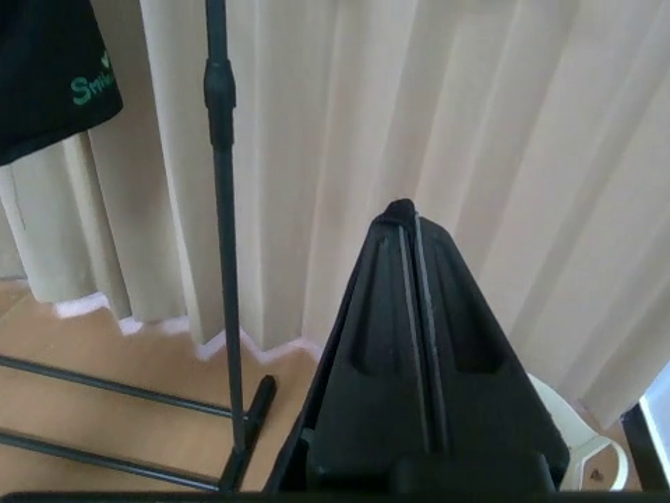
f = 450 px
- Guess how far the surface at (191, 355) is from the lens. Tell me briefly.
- I'd say 118.5 cm.
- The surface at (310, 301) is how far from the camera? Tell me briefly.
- I'd say 106.3 cm.
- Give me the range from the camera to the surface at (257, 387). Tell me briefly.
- The camera is 111.3 cm from the surface at (257, 387).
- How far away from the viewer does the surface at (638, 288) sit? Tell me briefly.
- Looks like 83.1 cm.
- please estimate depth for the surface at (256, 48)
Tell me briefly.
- The depth is 72.7 cm.
